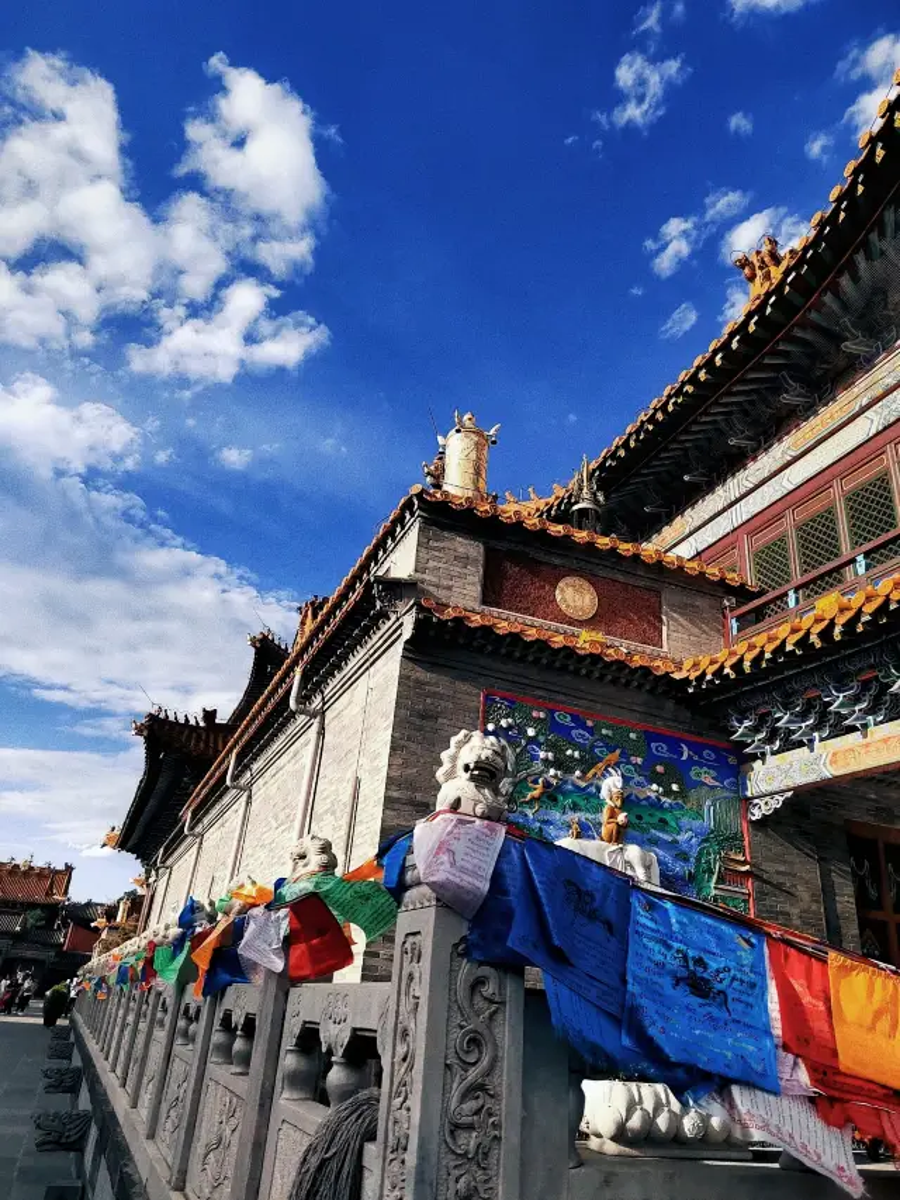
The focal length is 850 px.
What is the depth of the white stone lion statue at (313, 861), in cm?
512.9
